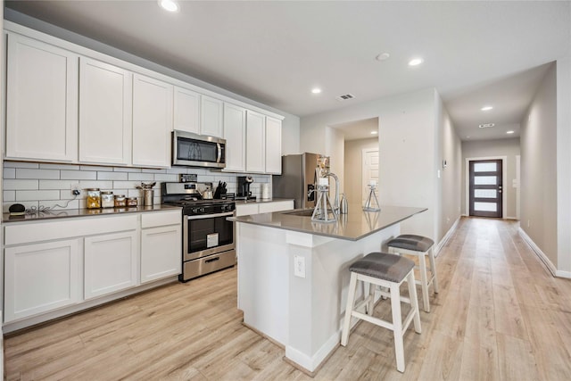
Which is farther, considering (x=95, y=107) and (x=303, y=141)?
(x=303, y=141)

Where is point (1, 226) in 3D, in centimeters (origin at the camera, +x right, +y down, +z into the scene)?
(-202, 25, 180)

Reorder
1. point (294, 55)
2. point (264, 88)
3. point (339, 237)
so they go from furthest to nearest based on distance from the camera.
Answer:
point (264, 88), point (294, 55), point (339, 237)

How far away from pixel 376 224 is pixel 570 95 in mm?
3345

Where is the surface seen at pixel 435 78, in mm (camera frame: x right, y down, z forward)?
(2123, -1575, 3578)

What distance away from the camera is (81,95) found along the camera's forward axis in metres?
2.37

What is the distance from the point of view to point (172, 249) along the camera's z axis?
2.85m

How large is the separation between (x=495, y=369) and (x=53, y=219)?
3314 millimetres

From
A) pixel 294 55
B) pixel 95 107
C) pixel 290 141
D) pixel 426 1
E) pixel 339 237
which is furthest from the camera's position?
pixel 290 141

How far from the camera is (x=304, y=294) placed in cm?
156

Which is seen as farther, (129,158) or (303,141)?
(303,141)

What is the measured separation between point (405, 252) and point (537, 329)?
1.07 metres

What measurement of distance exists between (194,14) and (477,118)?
6340 millimetres

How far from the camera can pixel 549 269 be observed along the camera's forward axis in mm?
3324

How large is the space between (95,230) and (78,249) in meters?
0.19

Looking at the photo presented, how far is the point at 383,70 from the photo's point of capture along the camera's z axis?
10.9ft

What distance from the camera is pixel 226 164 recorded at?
3801 millimetres

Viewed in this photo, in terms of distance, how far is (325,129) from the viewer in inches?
209

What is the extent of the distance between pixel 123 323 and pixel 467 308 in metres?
3.04

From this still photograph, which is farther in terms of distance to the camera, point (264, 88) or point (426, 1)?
point (264, 88)

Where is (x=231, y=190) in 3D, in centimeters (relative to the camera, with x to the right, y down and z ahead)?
(-91, 0, 429)

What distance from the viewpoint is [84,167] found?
265 centimetres

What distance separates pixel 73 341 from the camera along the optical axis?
73.7 inches
